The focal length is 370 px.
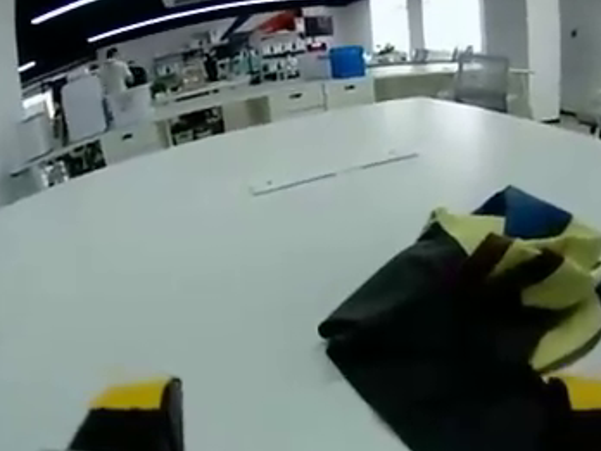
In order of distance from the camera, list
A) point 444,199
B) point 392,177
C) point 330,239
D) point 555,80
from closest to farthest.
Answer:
point 330,239, point 444,199, point 392,177, point 555,80

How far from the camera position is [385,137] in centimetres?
76.2

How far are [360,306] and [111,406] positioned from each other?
200 mm

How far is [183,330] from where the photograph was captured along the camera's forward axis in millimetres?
296

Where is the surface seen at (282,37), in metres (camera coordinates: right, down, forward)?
(-0.420, -3.270, 5.788)

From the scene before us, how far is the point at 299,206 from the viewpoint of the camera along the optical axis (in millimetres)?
492

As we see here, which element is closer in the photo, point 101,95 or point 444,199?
point 444,199

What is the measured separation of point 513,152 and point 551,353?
0.501m

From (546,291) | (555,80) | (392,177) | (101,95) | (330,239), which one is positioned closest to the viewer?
(546,291)

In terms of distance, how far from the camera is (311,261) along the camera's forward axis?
36.5 cm

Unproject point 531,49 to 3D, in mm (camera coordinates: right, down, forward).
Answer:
(2596, -2112, 3269)

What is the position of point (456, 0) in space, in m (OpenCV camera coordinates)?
(2.297, -3.581, 4.560)

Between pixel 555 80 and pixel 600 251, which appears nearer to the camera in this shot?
pixel 600 251

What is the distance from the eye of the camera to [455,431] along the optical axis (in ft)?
0.557

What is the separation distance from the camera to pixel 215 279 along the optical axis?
1.196 feet

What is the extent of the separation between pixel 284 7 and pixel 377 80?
474.1 cm

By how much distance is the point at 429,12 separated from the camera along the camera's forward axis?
205.30 inches

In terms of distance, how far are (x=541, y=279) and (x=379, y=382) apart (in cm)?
13.0

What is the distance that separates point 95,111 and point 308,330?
2.428m

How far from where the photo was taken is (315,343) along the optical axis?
0.860 feet

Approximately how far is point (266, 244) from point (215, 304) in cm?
11.1

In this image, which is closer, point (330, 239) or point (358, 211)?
point (330, 239)

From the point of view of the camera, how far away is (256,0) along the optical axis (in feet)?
19.878
